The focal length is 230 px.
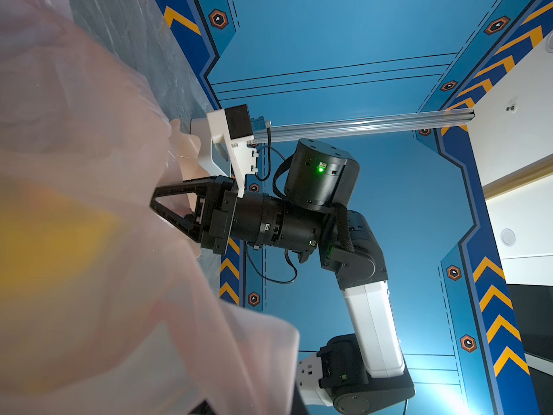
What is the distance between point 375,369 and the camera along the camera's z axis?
355 millimetres

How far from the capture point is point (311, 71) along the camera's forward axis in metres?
0.700

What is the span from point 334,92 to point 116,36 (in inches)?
24.81

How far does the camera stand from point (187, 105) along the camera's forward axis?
0.600 metres

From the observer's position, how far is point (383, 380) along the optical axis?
35.8cm

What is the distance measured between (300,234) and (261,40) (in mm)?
550

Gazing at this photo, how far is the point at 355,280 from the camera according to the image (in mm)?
278

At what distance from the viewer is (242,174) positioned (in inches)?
10.77

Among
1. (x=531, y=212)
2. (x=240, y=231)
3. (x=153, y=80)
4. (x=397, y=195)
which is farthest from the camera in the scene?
(x=531, y=212)

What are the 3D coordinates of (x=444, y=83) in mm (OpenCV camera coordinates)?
(538, -373, 765)

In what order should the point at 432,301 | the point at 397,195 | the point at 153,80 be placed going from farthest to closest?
the point at 397,195
the point at 432,301
the point at 153,80

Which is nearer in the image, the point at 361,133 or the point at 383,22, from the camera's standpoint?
the point at 383,22

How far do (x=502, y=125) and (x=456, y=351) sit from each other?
2.089 metres

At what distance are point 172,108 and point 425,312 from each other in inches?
36.86

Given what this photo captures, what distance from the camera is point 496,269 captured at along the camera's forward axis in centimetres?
79.1

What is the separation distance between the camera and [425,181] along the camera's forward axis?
2.885 ft

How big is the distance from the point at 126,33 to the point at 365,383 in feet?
2.164

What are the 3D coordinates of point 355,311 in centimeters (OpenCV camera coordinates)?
(10.2, 12.6, 30.7)

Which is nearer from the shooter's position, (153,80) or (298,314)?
(153,80)

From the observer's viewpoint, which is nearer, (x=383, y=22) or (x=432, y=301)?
(x=383, y=22)

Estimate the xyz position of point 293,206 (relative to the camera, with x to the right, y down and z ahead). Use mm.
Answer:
(20, -1, 278)

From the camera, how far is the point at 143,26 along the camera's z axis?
428 mm

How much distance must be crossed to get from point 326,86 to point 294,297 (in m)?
0.682
